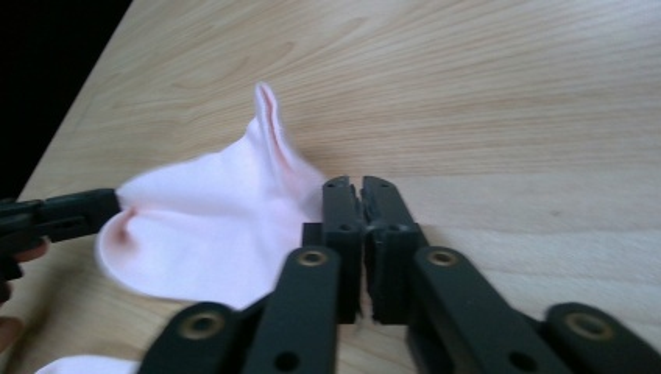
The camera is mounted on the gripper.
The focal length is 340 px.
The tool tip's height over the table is 1.6 centimeters.
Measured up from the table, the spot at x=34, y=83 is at 3.7 centimeters.
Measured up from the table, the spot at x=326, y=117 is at 0.0 centimeters.
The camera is 10.6 centimeters above the table.
